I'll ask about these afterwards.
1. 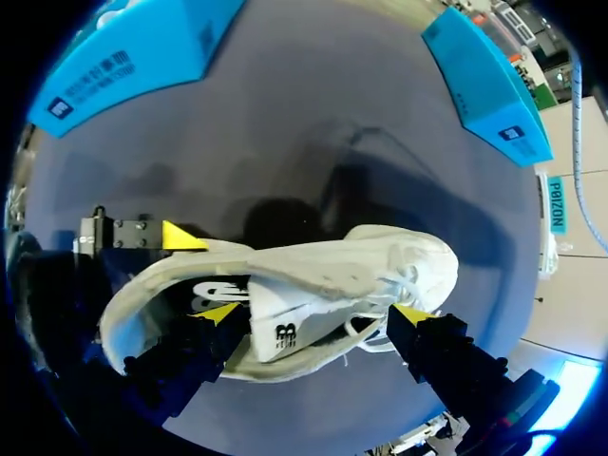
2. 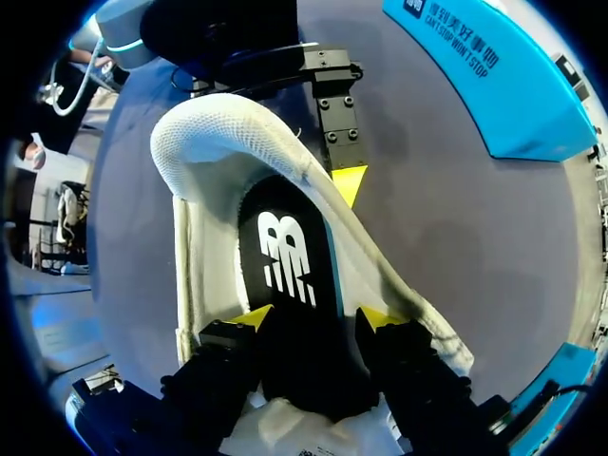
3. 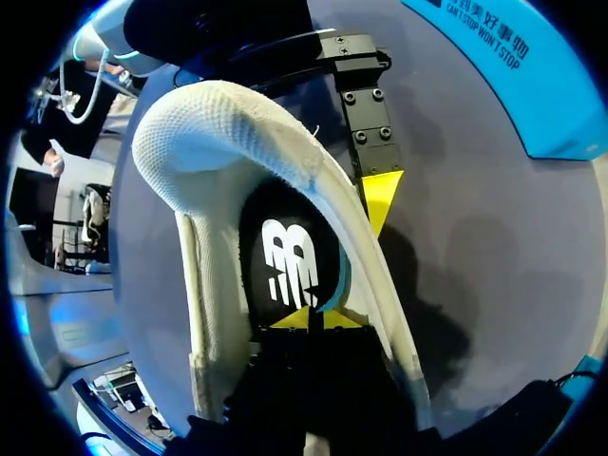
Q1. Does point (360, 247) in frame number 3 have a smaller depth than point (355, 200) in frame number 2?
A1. Yes

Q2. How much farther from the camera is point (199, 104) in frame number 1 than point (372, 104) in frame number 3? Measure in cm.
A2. 7.9 cm

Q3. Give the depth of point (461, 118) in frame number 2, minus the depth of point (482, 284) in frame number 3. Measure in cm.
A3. 4.3 cm

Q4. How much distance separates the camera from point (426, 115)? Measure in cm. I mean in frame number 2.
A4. 15.8 cm

